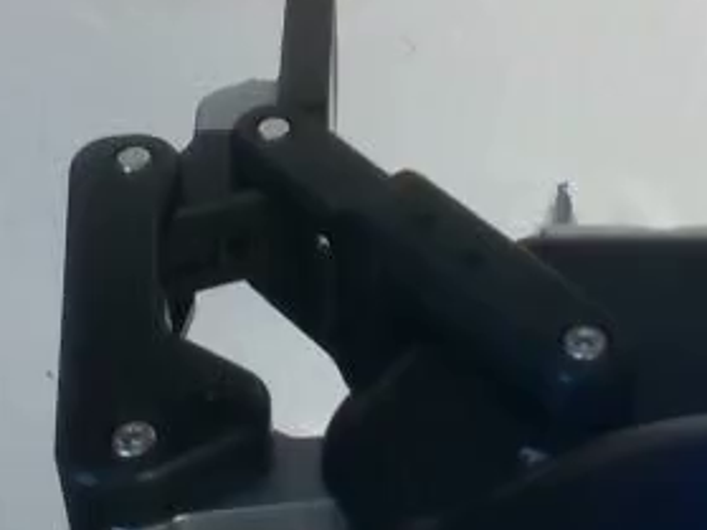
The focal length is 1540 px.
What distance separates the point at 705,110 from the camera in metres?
0.68

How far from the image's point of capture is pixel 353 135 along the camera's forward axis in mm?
694

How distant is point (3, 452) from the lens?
33.15 inches

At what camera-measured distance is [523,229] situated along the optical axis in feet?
2.39

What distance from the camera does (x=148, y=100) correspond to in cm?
68.3

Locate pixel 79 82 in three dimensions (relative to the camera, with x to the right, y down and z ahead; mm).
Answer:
(-120, -80, 678)

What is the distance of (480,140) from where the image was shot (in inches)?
27.35

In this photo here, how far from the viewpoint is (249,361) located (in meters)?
0.79

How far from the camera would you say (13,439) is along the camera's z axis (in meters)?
0.84

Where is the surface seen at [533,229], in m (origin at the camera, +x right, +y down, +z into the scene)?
(0.085, -0.017, 0.728)

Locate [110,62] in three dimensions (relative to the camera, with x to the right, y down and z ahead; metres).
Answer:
(-0.105, -0.088, 0.670)

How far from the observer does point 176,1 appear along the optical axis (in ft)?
2.13
